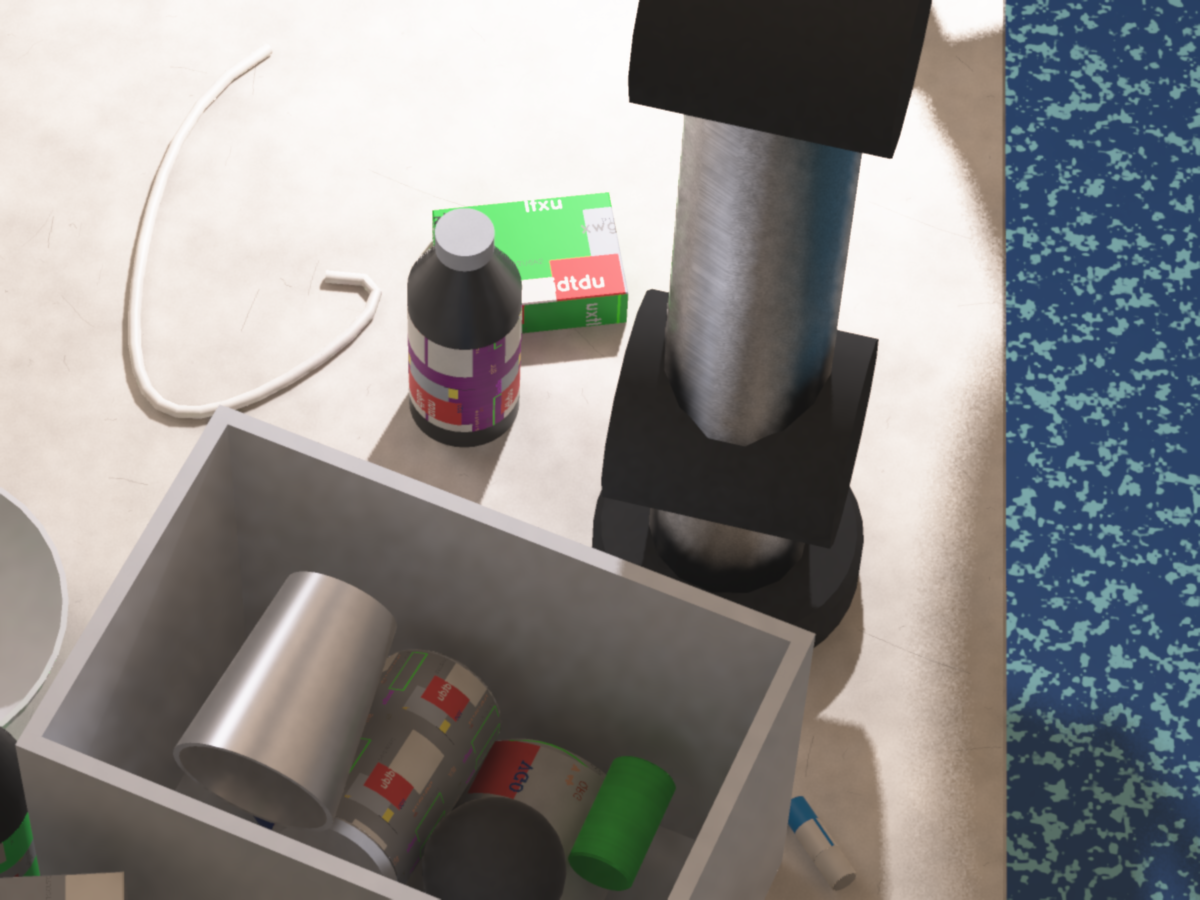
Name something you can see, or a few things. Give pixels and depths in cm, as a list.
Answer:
- bottle (464,334): 200.8 cm
- battery (820,844): 195.3 cm

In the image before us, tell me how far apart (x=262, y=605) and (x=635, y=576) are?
248 millimetres

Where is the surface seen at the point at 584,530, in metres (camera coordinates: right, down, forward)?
(-0.008, 0.042, 2.067)

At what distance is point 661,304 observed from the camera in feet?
6.320

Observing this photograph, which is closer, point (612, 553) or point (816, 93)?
point (816, 93)

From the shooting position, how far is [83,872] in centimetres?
181.5

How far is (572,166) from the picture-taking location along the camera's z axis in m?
2.201

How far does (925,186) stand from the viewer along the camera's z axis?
2200 millimetres

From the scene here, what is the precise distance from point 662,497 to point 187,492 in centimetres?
24.8

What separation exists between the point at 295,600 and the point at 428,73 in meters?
0.528

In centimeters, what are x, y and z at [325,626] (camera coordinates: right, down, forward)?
(-12.4, 8.0, 178.0)

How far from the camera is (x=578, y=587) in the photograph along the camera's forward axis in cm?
181.7

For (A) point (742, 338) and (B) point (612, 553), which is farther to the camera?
(B) point (612, 553)

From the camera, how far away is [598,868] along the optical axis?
1.852 m

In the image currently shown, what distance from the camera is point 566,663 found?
187.8cm

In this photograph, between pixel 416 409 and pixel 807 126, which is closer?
pixel 807 126

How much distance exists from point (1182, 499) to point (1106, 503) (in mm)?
59

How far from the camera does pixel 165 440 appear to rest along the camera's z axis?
209.1cm
